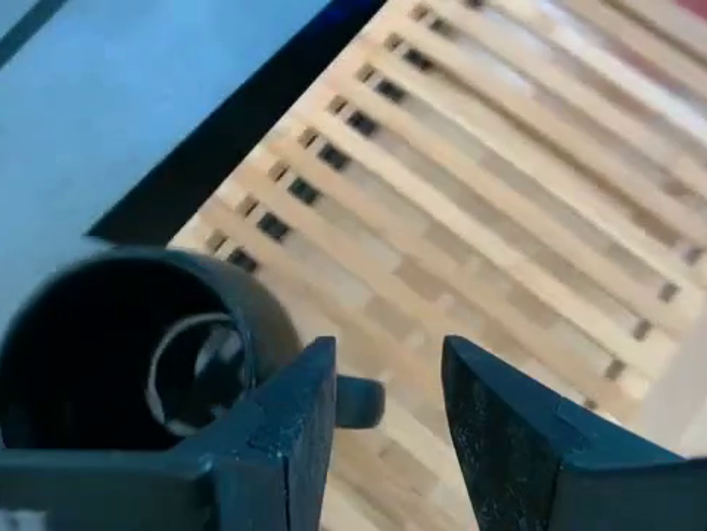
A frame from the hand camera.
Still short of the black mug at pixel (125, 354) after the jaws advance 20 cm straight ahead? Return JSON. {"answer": false}
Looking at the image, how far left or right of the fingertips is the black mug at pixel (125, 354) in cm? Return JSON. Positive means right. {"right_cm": -10.0}
